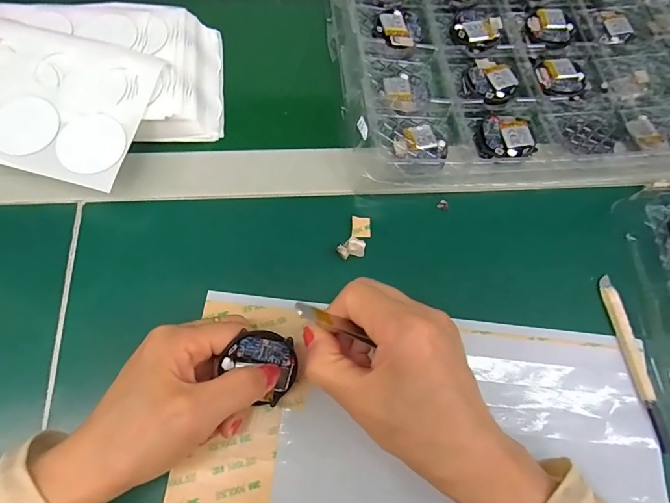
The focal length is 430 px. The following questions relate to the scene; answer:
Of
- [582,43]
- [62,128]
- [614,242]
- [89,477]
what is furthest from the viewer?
[582,43]

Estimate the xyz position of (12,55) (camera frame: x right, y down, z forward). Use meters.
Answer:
(-0.226, -0.137, 0.300)

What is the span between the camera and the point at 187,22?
0.339 metres

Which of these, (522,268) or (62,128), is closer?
(62,128)

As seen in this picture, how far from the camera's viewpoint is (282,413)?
10.46 inches

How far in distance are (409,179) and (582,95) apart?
0.546ft

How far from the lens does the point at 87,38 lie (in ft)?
1.024

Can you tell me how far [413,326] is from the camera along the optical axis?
195 mm

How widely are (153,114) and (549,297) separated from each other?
0.311 metres

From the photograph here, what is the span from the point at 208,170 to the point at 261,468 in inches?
8.16

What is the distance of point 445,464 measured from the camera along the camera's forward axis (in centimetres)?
19.5

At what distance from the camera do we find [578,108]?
348mm

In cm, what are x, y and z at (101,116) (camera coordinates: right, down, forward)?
(-15.9, -9.2, 29.0)

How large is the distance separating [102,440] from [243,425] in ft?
0.271

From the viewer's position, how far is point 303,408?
0.883 ft

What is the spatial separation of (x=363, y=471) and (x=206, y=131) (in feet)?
0.868

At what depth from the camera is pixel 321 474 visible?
257mm

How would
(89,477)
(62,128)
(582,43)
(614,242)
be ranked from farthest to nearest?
(582,43) → (614,242) → (62,128) → (89,477)

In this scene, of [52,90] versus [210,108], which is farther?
[210,108]

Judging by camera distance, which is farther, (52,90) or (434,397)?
(52,90)

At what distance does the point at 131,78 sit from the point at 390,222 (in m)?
0.217

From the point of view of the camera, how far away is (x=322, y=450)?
0.861 ft

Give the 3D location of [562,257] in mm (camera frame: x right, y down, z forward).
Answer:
(167, 5, 315)
